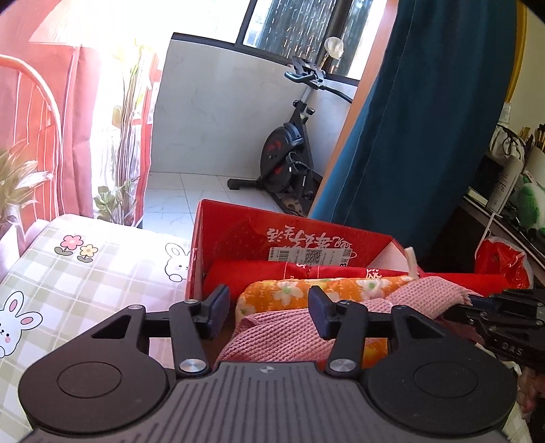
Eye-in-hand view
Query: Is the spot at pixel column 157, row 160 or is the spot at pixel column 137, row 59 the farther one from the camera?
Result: the spot at pixel column 157, row 160
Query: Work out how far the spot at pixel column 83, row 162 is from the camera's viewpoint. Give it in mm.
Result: 420 mm
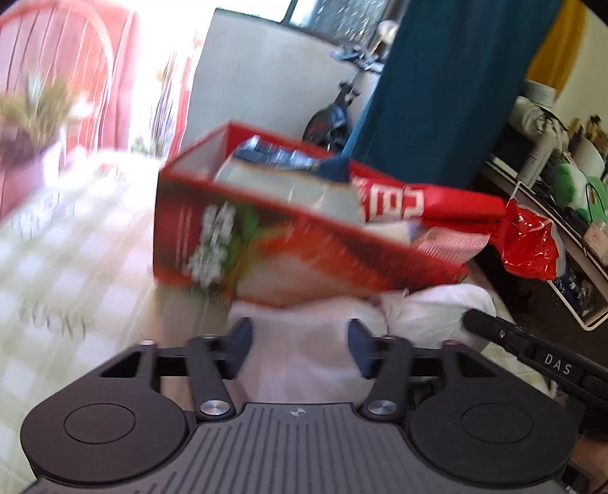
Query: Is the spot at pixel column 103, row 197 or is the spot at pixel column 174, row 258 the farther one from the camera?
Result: the spot at pixel column 103, row 197
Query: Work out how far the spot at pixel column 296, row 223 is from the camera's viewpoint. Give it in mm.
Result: 214 mm
